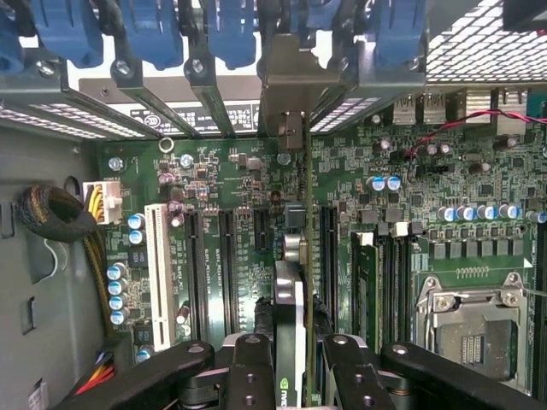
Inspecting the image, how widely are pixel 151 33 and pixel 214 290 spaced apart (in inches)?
6.31

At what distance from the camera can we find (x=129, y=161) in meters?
0.20

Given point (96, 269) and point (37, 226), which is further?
point (96, 269)

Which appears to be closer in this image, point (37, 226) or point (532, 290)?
point (37, 226)

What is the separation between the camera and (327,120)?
15.5 cm

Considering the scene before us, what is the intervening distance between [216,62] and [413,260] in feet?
0.58

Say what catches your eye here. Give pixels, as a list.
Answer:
- gpu (291, 308)

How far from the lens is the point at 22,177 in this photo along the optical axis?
5.75 inches

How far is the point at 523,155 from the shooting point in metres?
0.21

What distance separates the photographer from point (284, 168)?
207 mm

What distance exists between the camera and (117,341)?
0.651ft

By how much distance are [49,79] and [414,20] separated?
0.10m

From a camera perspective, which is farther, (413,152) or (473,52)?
(413,152)

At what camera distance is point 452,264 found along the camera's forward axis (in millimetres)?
217

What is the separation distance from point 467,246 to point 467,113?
0.09 m

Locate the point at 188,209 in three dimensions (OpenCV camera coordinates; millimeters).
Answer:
(-51, 0, 204)

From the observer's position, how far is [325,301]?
0.21 m

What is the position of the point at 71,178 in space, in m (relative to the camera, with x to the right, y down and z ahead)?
(-0.113, -0.017, 0.187)
